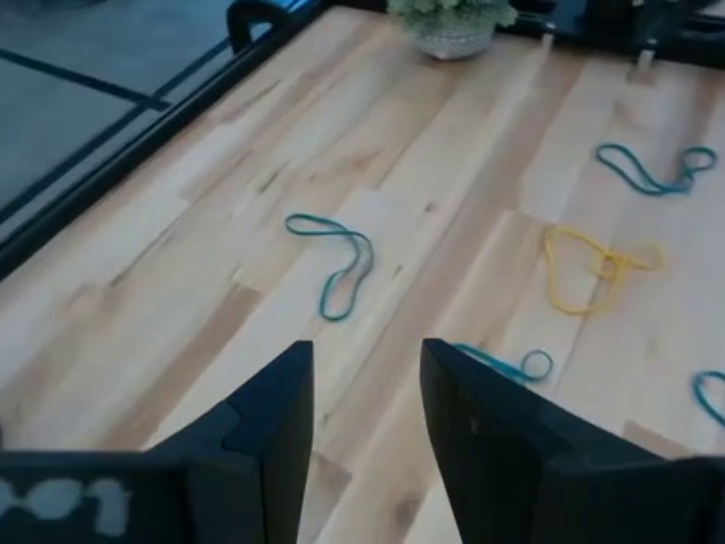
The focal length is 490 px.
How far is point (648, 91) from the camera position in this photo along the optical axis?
1.782 ft

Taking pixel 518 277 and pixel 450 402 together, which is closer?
pixel 450 402

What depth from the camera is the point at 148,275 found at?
0.412 m

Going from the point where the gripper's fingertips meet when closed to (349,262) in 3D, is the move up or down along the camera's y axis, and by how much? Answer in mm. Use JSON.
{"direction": "up", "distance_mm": 28}

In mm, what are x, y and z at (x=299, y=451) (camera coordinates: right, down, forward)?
(-11, 30, 82)

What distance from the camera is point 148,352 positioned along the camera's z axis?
0.364 metres

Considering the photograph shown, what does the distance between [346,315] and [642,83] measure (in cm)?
43.3

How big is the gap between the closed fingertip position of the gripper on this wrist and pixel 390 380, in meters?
0.240

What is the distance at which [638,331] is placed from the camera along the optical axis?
36.0 cm

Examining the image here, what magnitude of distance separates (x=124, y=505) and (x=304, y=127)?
530 mm

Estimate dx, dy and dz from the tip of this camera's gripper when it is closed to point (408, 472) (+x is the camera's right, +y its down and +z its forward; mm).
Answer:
(26, 104, 194)

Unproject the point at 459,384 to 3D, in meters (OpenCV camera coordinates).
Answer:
(0.016, 0.019, 0.084)

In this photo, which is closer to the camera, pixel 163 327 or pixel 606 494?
pixel 606 494

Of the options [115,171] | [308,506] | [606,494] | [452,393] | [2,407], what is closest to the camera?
[606,494]

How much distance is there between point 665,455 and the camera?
307 mm

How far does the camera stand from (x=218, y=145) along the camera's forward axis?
52.1 centimetres

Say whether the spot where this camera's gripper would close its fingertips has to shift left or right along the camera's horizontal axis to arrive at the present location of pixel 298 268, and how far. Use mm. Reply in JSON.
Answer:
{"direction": "left", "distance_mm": 57}

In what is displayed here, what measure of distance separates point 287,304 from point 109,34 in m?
3.049

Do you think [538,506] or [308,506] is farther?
[308,506]

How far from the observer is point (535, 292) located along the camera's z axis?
15.17 inches

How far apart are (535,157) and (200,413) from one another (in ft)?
1.243

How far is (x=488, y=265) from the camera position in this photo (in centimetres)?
40.3

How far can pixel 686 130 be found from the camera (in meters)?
0.501

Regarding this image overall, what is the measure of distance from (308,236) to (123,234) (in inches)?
7.00

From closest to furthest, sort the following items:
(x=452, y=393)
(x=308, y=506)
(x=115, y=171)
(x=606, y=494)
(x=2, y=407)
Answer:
(x=606, y=494) → (x=452, y=393) → (x=308, y=506) → (x=2, y=407) → (x=115, y=171)

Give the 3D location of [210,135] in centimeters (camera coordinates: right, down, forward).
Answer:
(-17.0, -15.2, 53.4)

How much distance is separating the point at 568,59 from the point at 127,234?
528 millimetres
